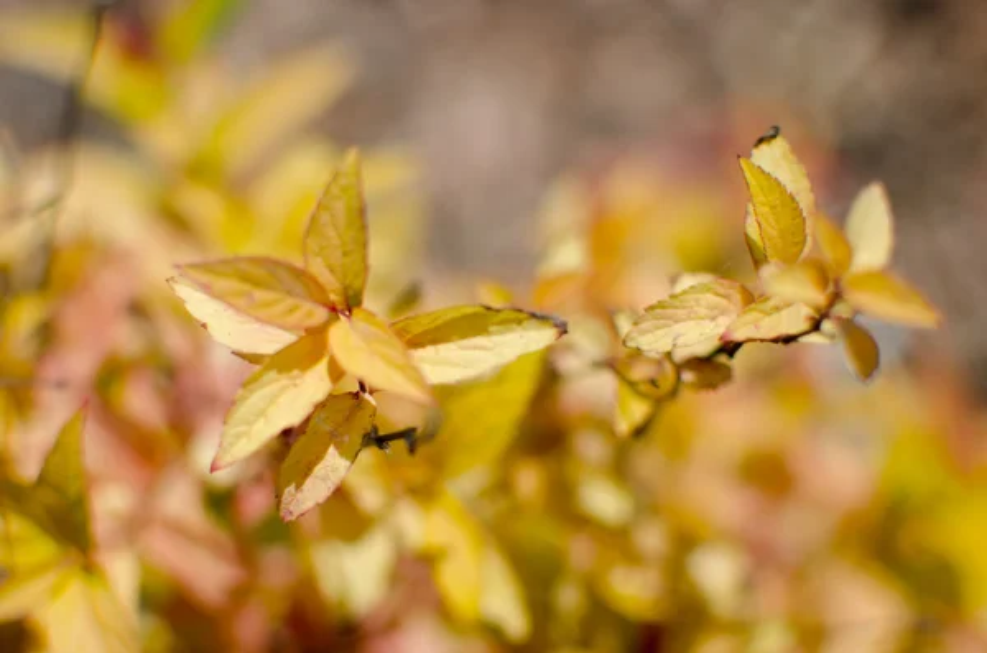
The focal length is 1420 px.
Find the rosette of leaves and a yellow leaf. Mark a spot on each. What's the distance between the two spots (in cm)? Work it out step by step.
Rosette of leaves: pixel (334, 347), depth: about 18.5 cm
Yellow leaf: pixel (472, 339), depth: about 19.1 cm
Offset in the image plane: about 1.8 cm
Depth offset = 19.1 - 18.5 = 0.6 cm
Distance = sqrt(offset in the image plane^2 + depth offset^2) = sqrt(1.8^2 + 0.6^2) = 1.9 cm
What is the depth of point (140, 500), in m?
0.253
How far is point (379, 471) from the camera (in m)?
0.250
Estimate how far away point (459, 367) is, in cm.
19.1
